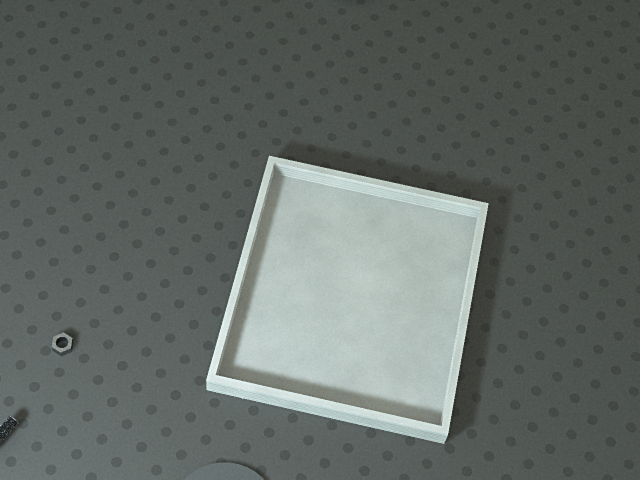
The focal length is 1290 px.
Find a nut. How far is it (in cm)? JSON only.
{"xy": [60, 339], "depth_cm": 108.0}
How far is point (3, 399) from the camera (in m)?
1.056
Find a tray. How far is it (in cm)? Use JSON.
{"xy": [351, 300], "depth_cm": 111.7}
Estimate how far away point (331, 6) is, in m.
1.275
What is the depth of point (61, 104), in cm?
119.9
